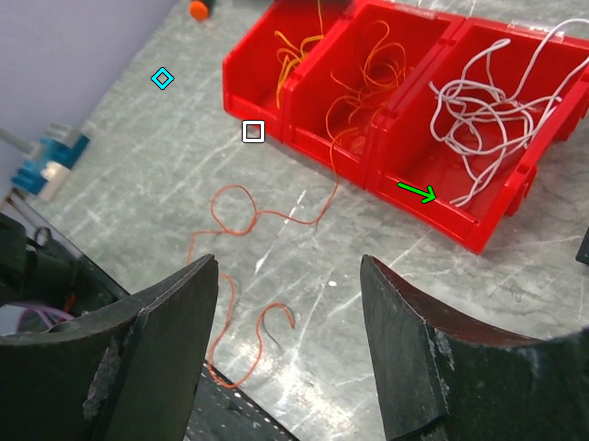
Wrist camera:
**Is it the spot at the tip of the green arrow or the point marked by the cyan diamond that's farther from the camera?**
point marked by the cyan diamond

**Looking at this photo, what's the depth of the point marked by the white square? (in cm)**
49

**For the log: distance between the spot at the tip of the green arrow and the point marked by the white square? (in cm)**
27

